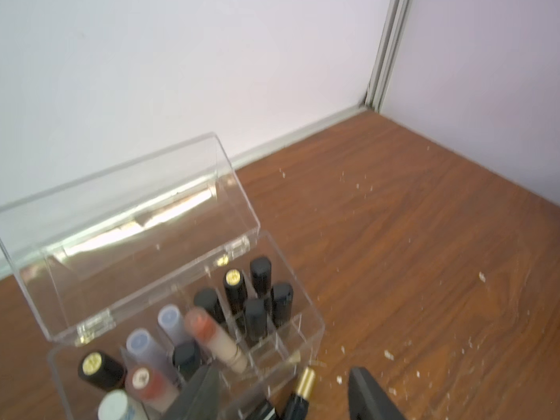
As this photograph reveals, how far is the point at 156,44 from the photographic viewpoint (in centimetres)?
33.5

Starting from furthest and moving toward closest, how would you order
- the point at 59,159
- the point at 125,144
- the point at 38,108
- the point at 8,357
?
the point at 125,144 → the point at 59,159 → the point at 38,108 → the point at 8,357

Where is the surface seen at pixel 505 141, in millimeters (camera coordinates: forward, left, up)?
(462, -387, 109)

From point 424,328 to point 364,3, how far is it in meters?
0.50

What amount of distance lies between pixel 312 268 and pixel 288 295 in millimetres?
111

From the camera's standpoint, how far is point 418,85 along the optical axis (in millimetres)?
542

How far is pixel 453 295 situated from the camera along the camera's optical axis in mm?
316

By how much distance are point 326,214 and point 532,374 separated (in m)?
0.27

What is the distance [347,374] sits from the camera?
0.841 ft

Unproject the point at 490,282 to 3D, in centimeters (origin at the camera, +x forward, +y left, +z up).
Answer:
(32.8, -26.1, -8.4)

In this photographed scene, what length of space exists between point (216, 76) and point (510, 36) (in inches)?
17.47

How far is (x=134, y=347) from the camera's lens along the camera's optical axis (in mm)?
195

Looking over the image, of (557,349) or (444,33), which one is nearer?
(557,349)

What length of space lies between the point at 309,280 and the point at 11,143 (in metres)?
0.37

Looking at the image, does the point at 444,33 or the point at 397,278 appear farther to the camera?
the point at 444,33

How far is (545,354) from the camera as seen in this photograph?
0.894 ft

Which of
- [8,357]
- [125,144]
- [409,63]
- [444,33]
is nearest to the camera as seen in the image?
[8,357]

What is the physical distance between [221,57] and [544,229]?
1.720 ft

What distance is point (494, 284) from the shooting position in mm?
327

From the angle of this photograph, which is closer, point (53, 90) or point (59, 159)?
point (53, 90)

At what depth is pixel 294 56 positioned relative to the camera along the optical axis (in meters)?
0.46

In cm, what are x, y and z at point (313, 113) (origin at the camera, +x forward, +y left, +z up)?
(56.2, -7.1, 18.6)

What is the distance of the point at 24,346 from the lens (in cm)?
27.5
